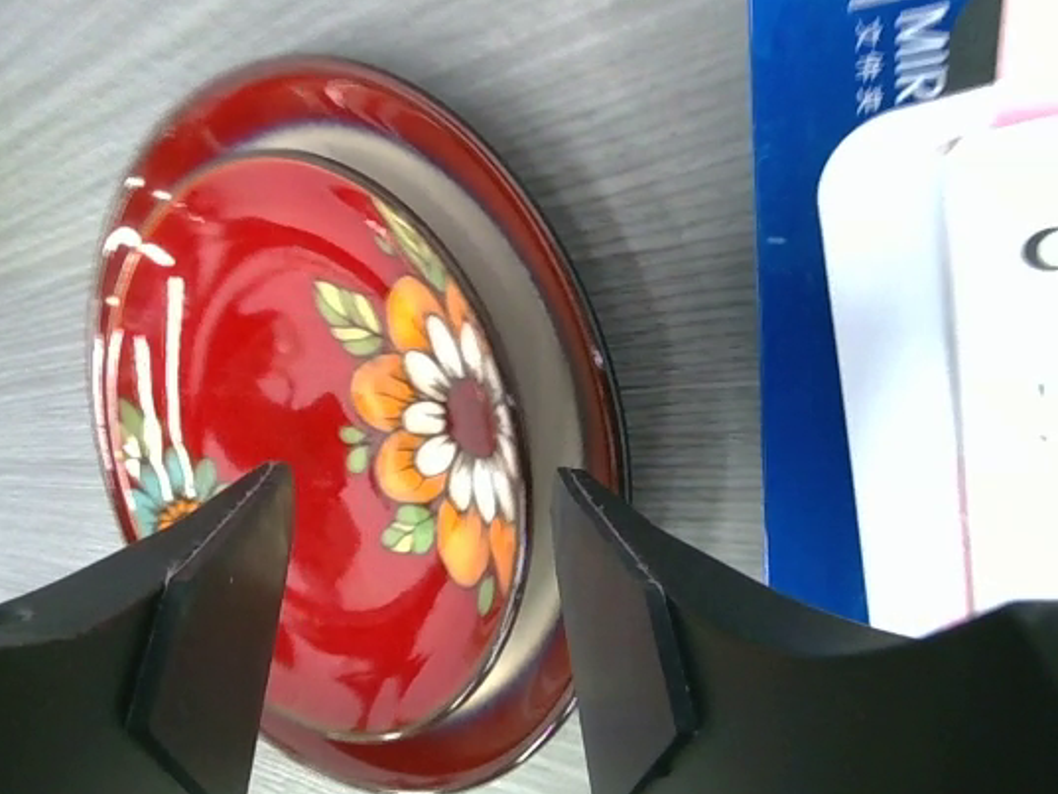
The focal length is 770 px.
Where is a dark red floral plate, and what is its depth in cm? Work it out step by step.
Position in the image: (335, 294)
Endpoints: (159, 128), (568, 711)
Span in pixels = sqrt((568 - 159)^2 + (711 - 128)^2) = 712 px
Real span ≈ 19.0 cm
Distance from the camera = focal length * real span / span in pixels = 770 * 19.0 / 712 = 20.5 cm
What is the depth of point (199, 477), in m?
0.24
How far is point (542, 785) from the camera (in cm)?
20.8
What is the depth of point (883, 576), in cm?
13.2
